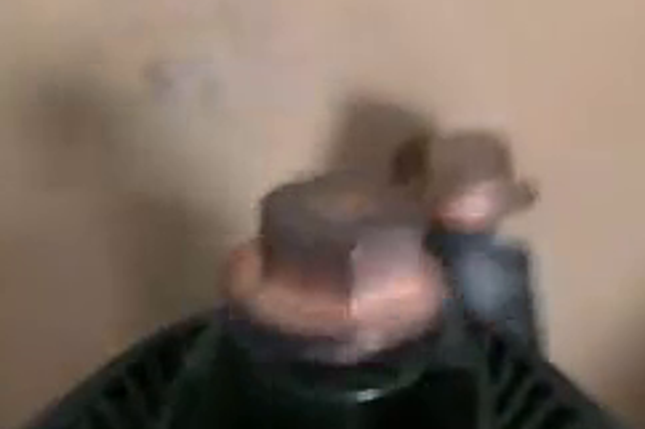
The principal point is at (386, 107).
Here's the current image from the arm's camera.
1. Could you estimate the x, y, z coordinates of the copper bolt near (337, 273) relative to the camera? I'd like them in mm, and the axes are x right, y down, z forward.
(-5, 15, 109)
